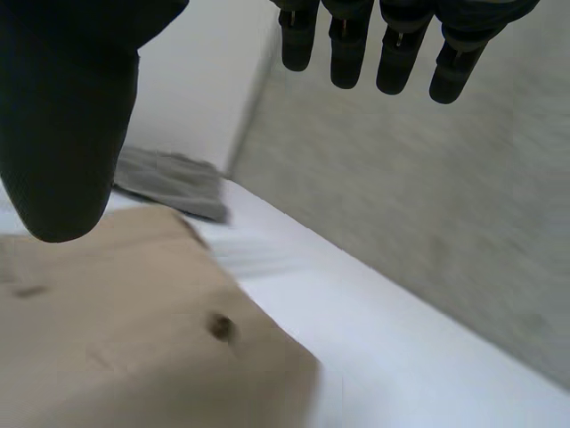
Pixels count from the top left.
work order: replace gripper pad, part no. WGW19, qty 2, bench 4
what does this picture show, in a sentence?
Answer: it's a blurry close view from a robot's gripper, with black fingers at the top over a white surface holding a brown sheet-like item and a grey item.
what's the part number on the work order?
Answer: WGW19
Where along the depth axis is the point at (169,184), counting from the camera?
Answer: 616 millimetres.
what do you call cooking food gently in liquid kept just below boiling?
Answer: simmering
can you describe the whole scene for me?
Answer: a black robot hand or gripper reaches in from the top of the frame, with a thick dark part on the left and four smaller finger-like tips on the right. below it is a white surface with a flat brown piece that looks like cardboard or paper, and a folded-looking grey item sits behind it. a grey wall or panel fills the right side, and the background is quite blurry.
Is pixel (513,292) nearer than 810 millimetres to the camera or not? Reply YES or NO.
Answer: YES.
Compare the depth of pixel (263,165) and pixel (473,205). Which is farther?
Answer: Pixel (263,165).
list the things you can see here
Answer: black gripper fingers, a brown sheet-like item, a flat grey item, a white surface and a grey wall or panel.
